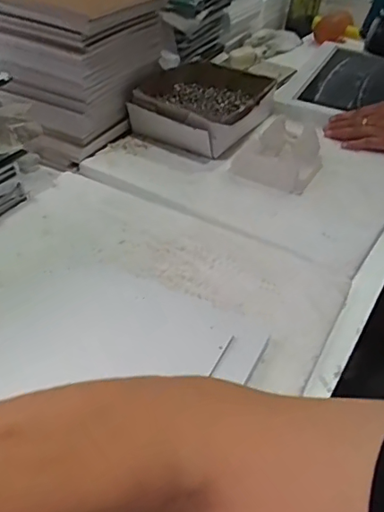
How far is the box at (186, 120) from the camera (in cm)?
89.4
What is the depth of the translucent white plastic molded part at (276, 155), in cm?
78.8
